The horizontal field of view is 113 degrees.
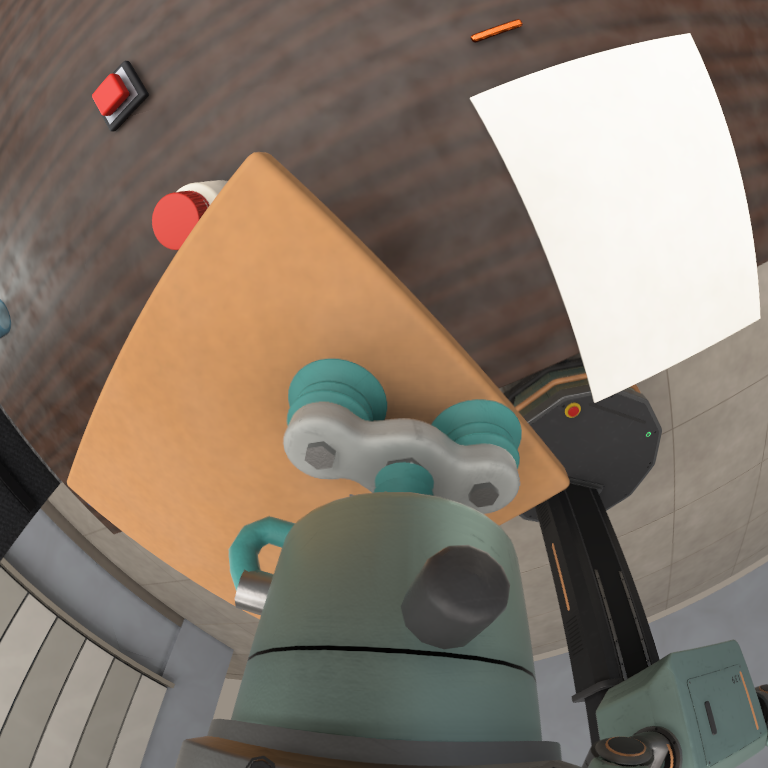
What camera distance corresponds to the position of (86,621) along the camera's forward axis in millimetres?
1832

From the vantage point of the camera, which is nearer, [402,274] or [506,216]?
[506,216]

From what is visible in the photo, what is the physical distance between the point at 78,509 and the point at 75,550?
44.5 cm

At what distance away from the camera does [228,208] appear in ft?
0.317

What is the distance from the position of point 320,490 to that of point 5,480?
141.0 cm

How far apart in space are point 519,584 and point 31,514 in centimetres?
151.1

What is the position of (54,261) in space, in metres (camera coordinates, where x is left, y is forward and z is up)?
(0.434, 0.369, 0.162)

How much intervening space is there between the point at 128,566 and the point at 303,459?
3.112 meters

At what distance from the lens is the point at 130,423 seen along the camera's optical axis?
14.2 cm

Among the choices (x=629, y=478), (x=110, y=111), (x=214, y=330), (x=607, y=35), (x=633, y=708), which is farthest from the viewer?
(x=629, y=478)

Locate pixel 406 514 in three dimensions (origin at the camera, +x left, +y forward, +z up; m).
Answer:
(-0.004, 0.062, -0.022)

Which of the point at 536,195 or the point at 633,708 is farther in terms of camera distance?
the point at 633,708

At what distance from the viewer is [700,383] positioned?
117.0 centimetres

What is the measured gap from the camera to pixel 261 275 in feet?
0.349

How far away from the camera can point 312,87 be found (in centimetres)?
27.5

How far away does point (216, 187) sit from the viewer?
0.941ft

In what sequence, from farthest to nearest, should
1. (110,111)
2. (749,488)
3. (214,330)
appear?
(749,488) → (110,111) → (214,330)

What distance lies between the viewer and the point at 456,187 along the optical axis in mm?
316

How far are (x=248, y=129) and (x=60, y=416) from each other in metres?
0.556

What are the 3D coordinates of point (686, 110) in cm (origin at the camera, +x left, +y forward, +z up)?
(-30.0, 23.6, 27.1)

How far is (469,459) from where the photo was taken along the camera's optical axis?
0.346ft

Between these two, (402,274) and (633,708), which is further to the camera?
(633,708)

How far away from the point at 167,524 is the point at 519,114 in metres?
0.401
